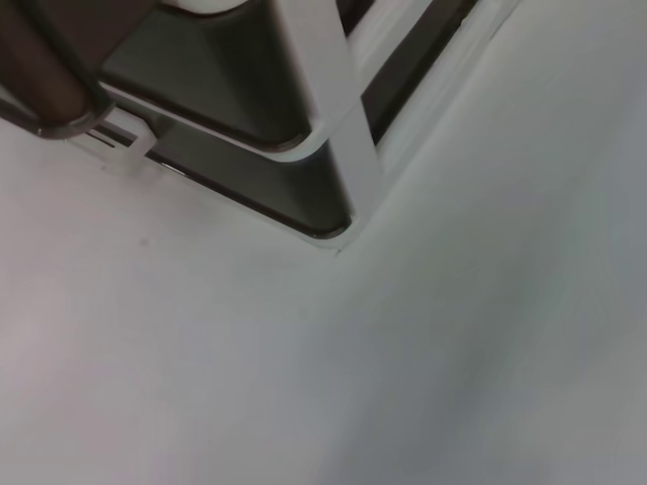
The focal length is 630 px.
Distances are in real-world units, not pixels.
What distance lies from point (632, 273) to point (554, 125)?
0.102 metres

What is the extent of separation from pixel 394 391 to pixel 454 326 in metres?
0.048

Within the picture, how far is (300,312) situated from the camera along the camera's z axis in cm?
36.7

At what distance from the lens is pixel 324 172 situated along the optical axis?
12.41 inches

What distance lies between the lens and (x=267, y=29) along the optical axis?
0.759ft

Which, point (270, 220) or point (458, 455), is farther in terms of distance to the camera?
point (270, 220)

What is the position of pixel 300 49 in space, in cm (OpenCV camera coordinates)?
(-0.3, -7.5, 25.0)

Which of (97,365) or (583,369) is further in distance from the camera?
(97,365)

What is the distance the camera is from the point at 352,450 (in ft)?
1.070

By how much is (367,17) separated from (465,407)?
0.653 ft

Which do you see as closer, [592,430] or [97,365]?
[592,430]

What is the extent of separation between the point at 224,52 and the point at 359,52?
0.084 m

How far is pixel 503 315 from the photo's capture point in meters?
0.337

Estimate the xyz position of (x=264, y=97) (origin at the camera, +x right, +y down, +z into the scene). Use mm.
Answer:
(-18, -57, 258)

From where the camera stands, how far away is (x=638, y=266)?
0.332 m

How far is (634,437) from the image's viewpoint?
0.298 m

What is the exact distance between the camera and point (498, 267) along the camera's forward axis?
1.148 feet

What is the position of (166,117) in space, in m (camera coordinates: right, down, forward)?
(-0.075, -0.064, 0.337)

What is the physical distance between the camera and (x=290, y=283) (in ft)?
1.236

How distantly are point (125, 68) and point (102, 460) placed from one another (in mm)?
216

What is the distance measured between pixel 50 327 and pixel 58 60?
267 millimetres
